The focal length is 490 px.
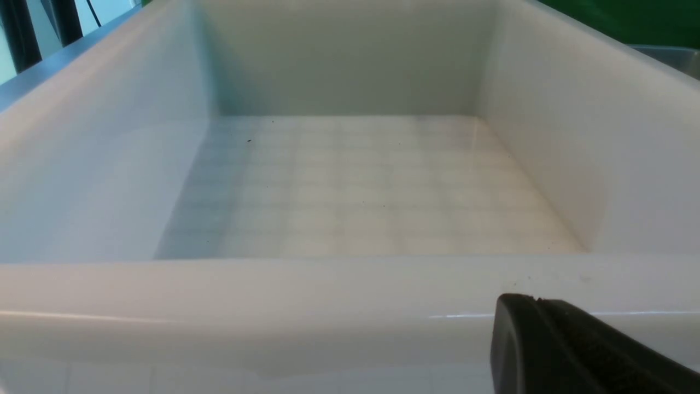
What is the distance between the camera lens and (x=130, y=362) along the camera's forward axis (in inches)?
4.92

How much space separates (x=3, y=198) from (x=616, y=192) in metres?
0.332

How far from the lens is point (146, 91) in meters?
0.348

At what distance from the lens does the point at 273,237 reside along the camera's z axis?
0.376 m

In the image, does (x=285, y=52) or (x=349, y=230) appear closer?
(x=349, y=230)

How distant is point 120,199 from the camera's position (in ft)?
0.963

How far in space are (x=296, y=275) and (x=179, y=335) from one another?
3.2 centimetres

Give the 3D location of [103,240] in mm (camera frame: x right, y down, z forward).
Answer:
(-134, 20, 268)

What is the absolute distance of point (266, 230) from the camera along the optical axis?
15.08 inches

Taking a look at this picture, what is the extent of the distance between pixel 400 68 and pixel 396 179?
6.96 inches

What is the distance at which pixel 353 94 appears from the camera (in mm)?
579

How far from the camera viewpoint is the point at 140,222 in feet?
1.048

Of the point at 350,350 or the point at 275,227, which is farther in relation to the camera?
the point at 275,227

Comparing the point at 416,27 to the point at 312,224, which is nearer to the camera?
the point at 312,224

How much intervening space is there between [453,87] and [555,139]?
7.39 inches

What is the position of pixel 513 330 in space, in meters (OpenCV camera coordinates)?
(0.028, 0.022, 0.086)

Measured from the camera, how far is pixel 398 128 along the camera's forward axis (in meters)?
0.544

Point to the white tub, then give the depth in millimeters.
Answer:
(273, 296), 126 millimeters
